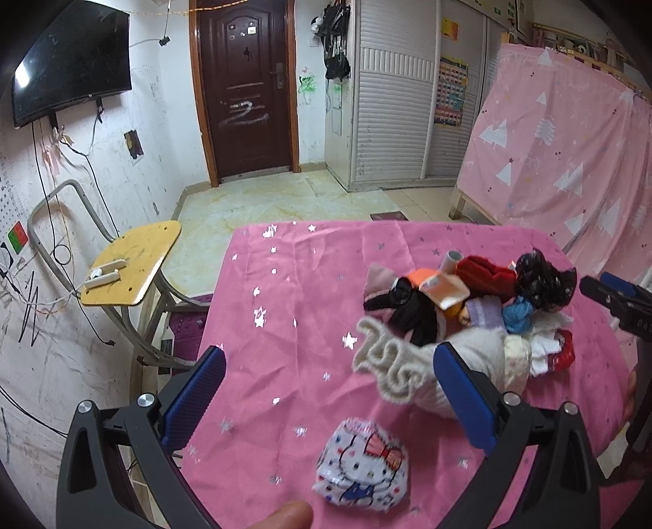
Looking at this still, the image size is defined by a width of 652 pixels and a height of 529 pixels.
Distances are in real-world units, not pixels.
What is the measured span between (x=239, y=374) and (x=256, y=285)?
0.339ft

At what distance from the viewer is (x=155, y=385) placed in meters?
0.798

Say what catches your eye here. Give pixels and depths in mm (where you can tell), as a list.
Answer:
- yellow chair (130, 260): 605 mm
- knotted cream knit (412, 366): 121 mm
- wall TV (69, 61)
- pink star cloth (294, 309): 242 mm
- Hello Kitty packet (362, 465): 115 mm
- dark door (244, 89): 1684 mm

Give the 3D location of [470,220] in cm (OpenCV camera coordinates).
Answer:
(110.7, -44.3, 169.0)

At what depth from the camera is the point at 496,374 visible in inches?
5.16

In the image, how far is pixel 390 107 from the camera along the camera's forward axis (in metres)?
1.575

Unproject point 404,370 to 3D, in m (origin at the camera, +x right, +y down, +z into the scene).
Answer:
(0.041, 0.049, 0.122)

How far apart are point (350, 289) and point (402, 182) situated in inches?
84.41

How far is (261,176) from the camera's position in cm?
231.8

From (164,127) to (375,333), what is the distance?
7.903ft

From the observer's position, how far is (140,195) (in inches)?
45.66

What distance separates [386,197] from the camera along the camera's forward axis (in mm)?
1995

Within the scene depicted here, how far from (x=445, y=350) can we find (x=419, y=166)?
2.343 meters

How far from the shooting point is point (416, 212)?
1.839 metres

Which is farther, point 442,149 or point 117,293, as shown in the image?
point 442,149

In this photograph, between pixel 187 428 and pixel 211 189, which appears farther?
pixel 211 189

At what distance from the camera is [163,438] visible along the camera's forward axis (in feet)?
0.167

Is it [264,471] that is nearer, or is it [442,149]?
[264,471]
